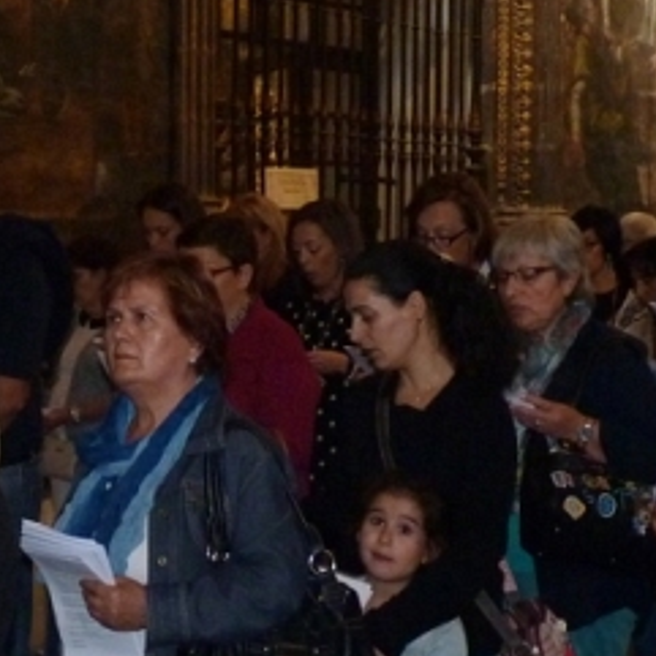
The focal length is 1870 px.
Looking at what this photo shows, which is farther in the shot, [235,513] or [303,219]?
[303,219]

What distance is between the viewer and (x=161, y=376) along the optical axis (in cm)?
342

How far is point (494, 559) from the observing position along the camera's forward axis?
12.9 feet

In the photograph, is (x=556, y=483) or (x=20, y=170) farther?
(x=20, y=170)

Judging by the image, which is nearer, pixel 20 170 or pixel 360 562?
pixel 360 562

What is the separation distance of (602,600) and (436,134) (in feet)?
28.0

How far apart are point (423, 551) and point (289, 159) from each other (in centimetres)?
764

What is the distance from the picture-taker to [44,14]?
8914 millimetres

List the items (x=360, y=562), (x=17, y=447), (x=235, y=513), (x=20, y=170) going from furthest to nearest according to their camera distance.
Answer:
(x=20, y=170), (x=17, y=447), (x=360, y=562), (x=235, y=513)

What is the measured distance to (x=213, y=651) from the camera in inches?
128

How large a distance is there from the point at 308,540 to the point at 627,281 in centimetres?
532

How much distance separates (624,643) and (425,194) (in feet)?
5.76

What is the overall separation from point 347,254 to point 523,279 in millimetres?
1707

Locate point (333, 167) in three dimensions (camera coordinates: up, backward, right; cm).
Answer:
(102, -1182, 3)

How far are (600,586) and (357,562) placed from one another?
0.85 meters

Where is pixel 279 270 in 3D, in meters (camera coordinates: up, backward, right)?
(0.18, -5.77, -0.15)

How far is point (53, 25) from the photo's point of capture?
897cm

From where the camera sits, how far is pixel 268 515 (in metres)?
3.31

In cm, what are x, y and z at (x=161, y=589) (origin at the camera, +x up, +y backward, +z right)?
(-45, -324, -29)

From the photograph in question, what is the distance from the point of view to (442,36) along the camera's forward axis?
42.6 ft

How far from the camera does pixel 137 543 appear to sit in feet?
11.1

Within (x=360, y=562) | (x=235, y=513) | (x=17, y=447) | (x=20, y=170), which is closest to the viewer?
(x=235, y=513)

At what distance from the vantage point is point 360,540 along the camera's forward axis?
3870 millimetres
